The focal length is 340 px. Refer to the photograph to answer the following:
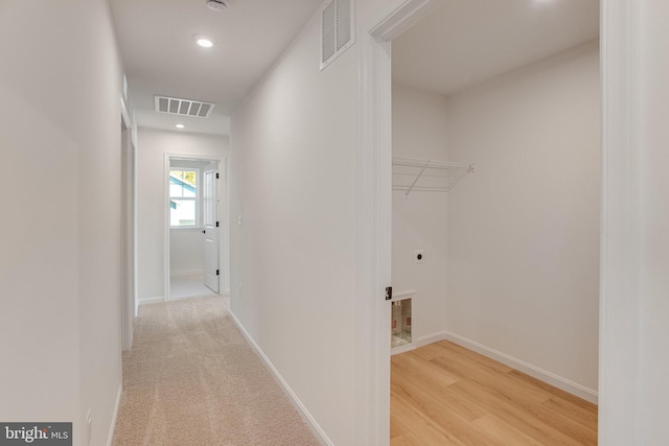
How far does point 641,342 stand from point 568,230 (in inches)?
87.8

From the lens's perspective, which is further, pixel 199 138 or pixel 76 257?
pixel 199 138

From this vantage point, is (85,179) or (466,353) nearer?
(85,179)

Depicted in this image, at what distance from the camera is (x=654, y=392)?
70cm

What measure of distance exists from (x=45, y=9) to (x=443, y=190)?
10.9 ft

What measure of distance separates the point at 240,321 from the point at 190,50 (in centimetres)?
274

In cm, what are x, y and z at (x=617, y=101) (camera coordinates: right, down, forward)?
(61, -26, 74)

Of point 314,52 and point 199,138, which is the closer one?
point 314,52

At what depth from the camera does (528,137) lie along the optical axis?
290cm

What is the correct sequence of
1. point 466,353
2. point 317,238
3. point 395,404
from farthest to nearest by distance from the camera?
point 466,353 → point 395,404 → point 317,238

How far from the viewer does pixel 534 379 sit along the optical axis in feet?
9.24

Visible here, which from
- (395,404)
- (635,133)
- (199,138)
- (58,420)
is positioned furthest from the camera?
(199,138)

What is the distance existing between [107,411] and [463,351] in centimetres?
294

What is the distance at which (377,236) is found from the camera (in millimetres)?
1569

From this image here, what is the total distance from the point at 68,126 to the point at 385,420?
1.73 metres

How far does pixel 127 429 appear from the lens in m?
2.10

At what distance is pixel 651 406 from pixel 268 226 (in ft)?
8.45

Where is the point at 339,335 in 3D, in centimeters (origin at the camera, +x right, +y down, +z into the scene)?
(3, 61, 184)

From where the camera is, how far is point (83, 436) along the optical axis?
4.27ft

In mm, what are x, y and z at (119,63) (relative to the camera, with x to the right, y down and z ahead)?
(-1567, -1166, 2492)

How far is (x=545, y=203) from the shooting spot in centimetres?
278

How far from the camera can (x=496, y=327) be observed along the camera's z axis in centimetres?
318

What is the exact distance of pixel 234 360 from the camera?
10.2ft
